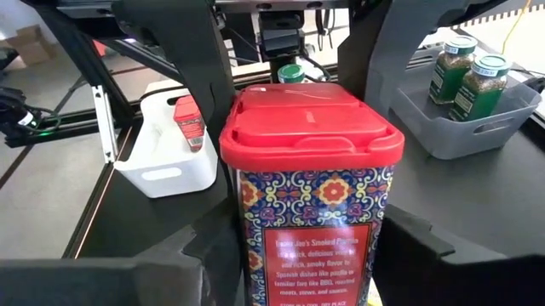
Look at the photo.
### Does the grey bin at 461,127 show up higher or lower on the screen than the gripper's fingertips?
Higher

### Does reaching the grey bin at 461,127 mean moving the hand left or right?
Right

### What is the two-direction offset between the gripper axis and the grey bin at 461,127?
244 mm right / 42 mm down

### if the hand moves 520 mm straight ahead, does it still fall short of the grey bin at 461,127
No

